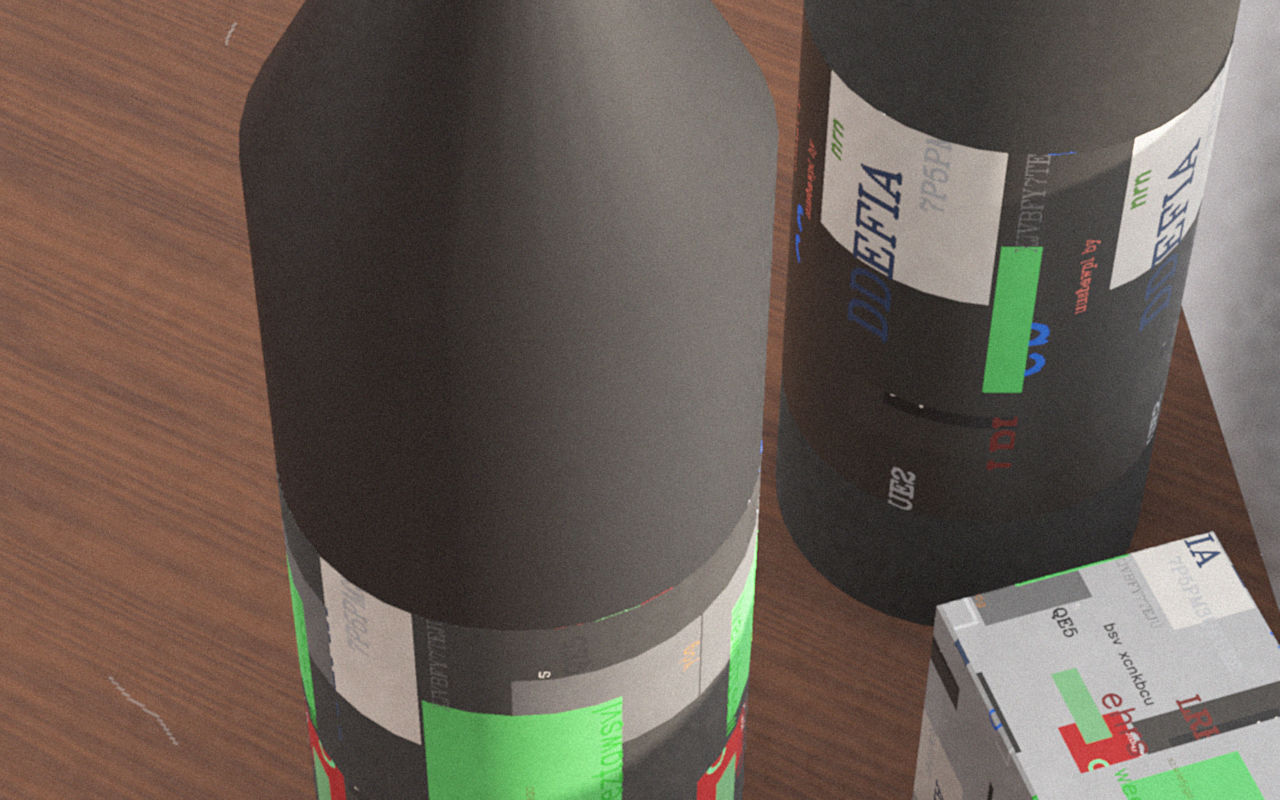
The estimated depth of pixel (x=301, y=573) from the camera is 58.3 cm.
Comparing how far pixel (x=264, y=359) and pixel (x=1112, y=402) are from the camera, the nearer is pixel (x=264, y=359).
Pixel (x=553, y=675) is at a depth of 56.7 cm.
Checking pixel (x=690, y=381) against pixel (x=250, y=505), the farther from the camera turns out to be pixel (x=250, y=505).
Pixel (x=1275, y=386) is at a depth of 74.2 cm.
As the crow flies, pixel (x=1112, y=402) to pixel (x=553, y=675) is 18.6 cm.
